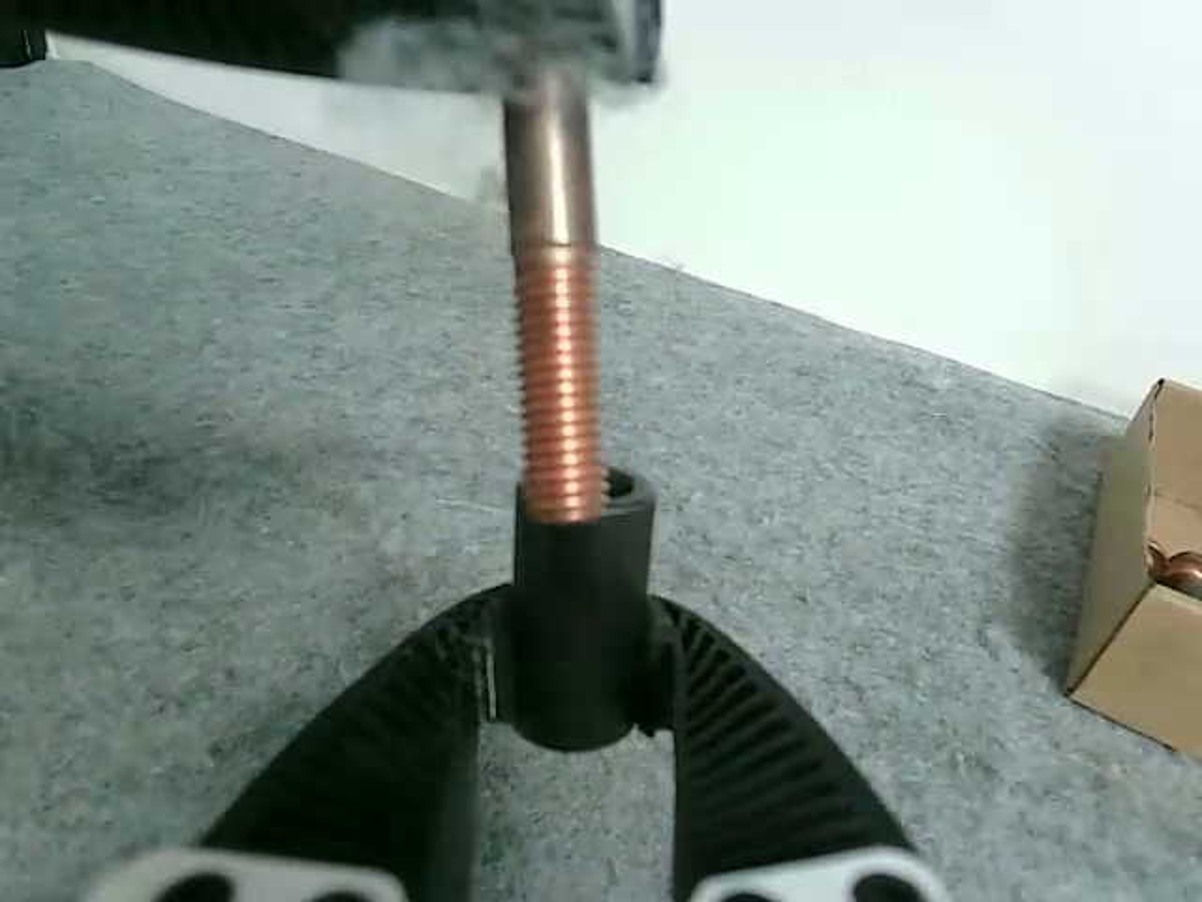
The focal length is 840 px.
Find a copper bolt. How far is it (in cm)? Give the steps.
Position in the image: (549, 155)
Endpoints: (543, 68), (568, 522)
Size in the image = sqrt((568 - 543)^2 + (522 - 68)^2) = 455 px
Physical size: about 4.7 cm
Depth = focal length * physical size / size in the image = 840 * 4.7 / 455 = 8.7 cm
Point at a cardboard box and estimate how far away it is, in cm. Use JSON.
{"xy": [1137, 658], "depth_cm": 25.2}
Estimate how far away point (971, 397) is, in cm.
41.4
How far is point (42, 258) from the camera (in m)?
0.409
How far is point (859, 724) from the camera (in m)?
0.253
